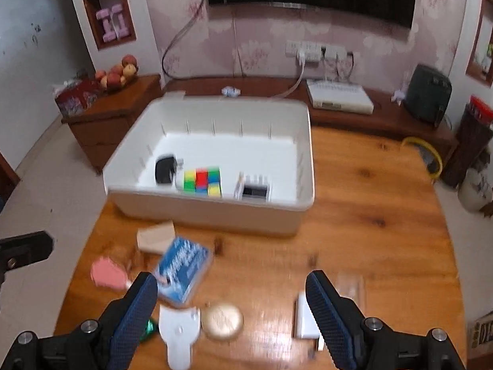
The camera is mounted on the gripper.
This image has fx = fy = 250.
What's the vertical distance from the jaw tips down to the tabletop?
The drop is 18.1 cm.
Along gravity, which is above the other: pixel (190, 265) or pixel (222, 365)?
It's pixel (190, 265).
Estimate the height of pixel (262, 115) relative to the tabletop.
It's 5.5 cm up.
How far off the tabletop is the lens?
The camera is at 30.7 cm.
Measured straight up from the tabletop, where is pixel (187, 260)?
It's 3.3 cm up.
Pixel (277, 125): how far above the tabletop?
Its height is 3.6 cm.
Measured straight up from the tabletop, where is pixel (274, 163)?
It's 0.0 cm up.
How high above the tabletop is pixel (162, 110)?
It's 6.7 cm up.
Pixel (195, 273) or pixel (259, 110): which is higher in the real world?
It's pixel (259, 110).
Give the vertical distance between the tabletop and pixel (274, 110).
It's 6.8 cm up.
